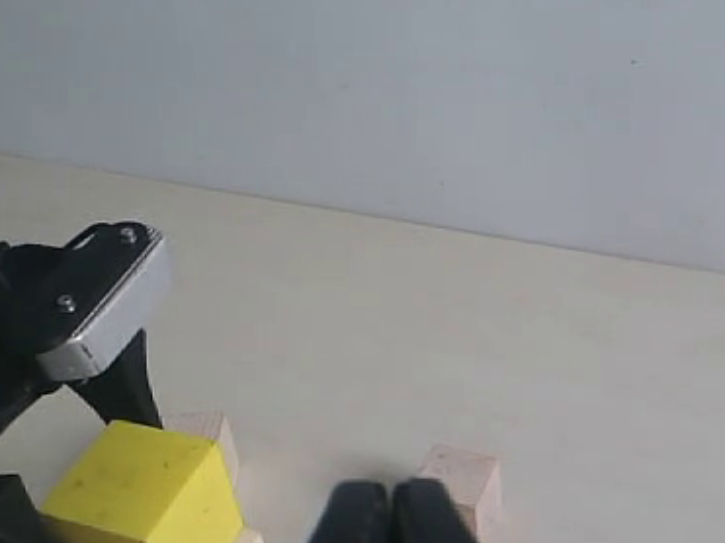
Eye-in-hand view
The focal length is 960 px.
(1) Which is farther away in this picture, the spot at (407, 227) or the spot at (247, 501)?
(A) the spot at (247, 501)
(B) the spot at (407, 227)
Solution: (B)
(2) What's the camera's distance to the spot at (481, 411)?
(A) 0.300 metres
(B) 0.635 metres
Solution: (B)
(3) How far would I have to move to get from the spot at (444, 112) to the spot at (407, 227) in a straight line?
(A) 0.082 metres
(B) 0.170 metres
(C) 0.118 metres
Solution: (C)
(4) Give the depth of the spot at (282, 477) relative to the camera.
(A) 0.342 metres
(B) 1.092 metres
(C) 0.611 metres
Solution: (C)
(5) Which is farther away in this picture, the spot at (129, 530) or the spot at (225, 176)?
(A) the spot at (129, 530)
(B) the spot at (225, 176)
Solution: (B)
